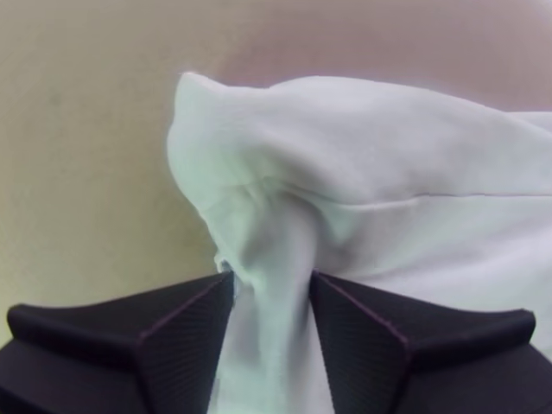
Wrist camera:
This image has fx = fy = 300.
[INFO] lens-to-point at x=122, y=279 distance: 133 mm
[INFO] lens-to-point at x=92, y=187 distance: 131 mm
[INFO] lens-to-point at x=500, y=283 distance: 139 mm
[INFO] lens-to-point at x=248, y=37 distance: 133 mm
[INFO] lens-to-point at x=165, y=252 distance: 134 mm
